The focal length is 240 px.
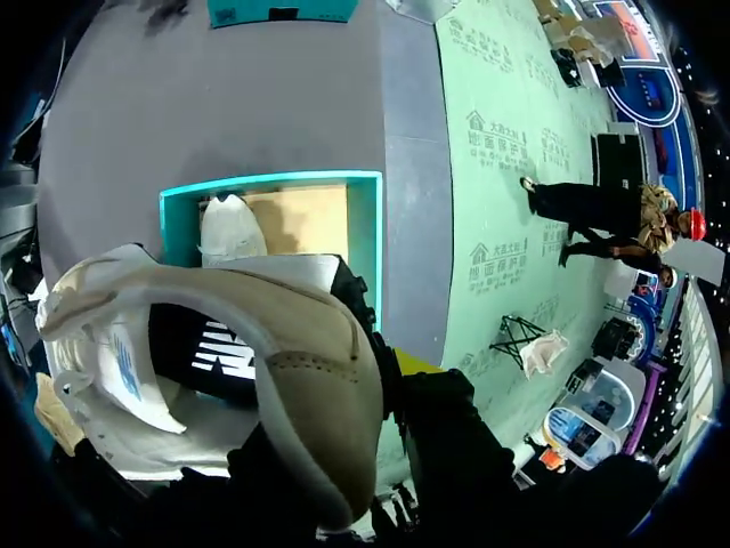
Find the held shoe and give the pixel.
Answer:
(286, 378)

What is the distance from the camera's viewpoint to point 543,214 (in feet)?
5.72

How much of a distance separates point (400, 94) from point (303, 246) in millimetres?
1277

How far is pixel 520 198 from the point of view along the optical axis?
172.5cm

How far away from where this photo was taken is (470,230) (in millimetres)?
1569

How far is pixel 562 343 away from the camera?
5.060ft

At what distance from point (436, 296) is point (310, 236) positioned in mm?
1303

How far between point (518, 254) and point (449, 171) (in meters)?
1.04

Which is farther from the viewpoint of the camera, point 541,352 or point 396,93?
point 541,352

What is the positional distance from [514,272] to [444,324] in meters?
0.86

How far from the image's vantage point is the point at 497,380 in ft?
7.41

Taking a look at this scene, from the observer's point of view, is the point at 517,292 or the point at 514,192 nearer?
the point at 514,192

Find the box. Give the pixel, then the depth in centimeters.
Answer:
(367, 228), 35.3 centimeters

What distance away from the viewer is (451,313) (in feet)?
5.48

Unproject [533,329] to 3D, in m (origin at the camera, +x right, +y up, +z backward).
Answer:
(1.582, -0.645, -1.899)

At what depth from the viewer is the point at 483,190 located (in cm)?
154.6

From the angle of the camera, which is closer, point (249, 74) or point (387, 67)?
point (249, 74)

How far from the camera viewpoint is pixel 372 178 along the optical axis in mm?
311

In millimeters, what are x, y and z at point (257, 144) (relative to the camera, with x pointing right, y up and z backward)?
(-200, 209, -358)
